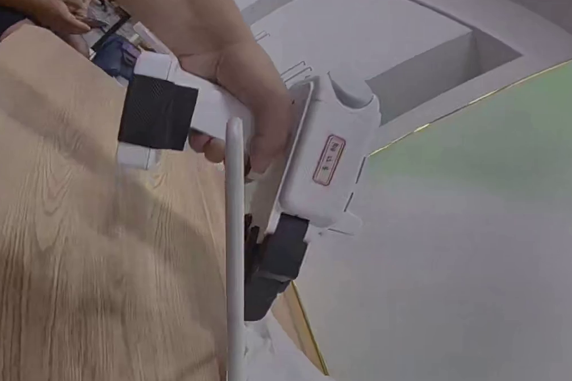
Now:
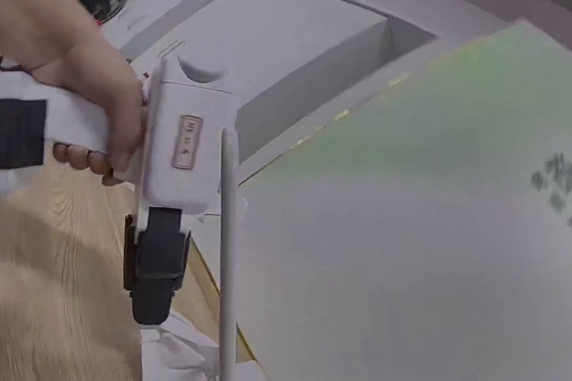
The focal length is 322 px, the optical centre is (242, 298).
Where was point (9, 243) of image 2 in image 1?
[106, 197]
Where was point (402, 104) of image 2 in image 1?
[490, 120]
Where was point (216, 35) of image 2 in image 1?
[302, 32]
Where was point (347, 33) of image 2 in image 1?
[433, 43]
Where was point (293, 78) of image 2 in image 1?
[378, 82]
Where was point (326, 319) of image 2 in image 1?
[397, 326]
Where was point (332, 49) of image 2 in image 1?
[418, 57]
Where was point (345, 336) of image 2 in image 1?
[414, 345]
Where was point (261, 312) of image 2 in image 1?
[333, 310]
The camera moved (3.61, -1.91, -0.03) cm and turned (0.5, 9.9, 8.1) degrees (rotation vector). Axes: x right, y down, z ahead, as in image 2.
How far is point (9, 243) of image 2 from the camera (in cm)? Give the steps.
Same point in image 1: (106, 197)
Lens distortion: too large to triangulate
Estimated depth: about 25.9 cm
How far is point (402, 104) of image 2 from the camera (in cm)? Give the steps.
Same point in image 1: (490, 120)
Lens distortion: too large to triangulate
Estimated depth: about 65.7 cm
